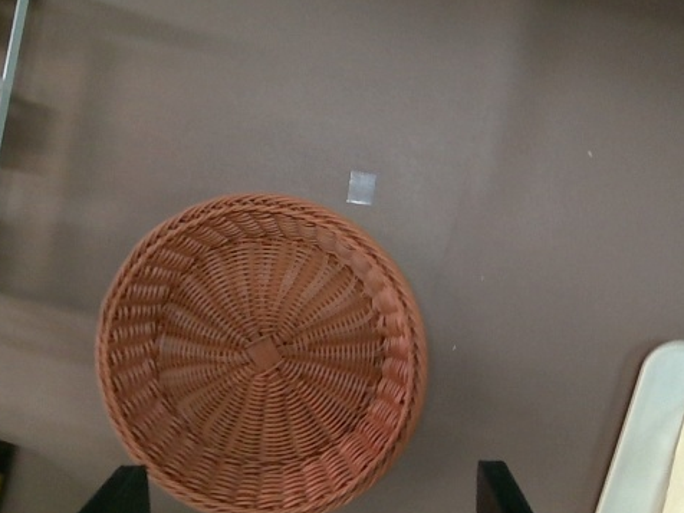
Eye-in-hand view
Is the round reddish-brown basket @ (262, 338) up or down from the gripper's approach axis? down
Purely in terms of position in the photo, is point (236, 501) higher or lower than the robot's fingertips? lower
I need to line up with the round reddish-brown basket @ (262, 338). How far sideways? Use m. 0.070 m to the left
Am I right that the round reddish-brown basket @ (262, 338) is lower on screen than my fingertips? no
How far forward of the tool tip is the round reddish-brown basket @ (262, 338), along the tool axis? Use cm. 36.2 cm
